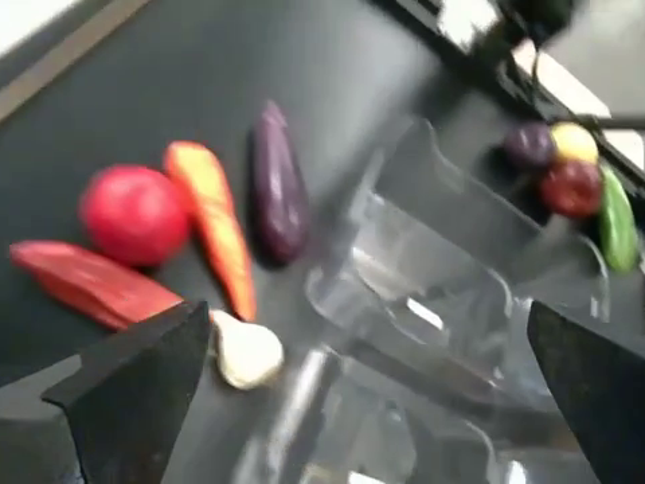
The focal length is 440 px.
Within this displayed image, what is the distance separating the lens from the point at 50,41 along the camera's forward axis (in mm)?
360

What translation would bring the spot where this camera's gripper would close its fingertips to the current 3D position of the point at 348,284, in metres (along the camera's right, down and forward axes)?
(0.011, 0.019, 0.296)

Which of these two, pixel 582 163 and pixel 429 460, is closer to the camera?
pixel 429 460

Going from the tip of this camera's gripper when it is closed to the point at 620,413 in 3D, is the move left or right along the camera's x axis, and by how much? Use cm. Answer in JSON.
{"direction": "right", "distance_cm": 4.1}

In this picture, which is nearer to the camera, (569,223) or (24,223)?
(24,223)

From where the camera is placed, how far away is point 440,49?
60.2 cm

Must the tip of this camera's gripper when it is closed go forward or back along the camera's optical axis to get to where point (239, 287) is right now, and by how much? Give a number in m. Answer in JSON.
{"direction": "forward", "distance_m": 0.231}

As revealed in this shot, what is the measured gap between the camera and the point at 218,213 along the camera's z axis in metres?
0.342

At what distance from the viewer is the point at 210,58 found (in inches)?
16.97

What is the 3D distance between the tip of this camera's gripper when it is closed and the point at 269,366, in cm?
22.5

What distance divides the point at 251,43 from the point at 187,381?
0.440 m

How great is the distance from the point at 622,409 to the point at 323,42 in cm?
50.9

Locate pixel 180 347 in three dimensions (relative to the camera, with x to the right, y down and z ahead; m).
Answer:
(-0.029, 0.022, 0.091)

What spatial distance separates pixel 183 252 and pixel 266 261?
0.070 metres

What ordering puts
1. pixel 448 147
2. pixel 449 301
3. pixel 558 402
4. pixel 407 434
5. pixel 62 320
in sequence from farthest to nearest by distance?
pixel 448 147
pixel 449 301
pixel 407 434
pixel 62 320
pixel 558 402

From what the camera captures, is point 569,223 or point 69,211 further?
point 569,223

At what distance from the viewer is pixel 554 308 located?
9.6 cm

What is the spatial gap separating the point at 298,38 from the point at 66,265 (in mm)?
351

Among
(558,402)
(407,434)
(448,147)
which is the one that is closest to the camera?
(558,402)

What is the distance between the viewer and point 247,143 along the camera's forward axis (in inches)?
16.33

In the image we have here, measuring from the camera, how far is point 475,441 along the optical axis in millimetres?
403

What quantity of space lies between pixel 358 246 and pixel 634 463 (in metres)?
0.354

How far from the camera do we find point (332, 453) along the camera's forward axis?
345 mm

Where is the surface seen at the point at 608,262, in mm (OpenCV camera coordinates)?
(392, 28, 581)

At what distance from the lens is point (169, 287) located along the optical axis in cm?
33.7

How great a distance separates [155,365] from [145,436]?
0.041 ft

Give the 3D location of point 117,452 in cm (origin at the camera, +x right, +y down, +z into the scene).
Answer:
(-3.3, 3.4, 7.0)
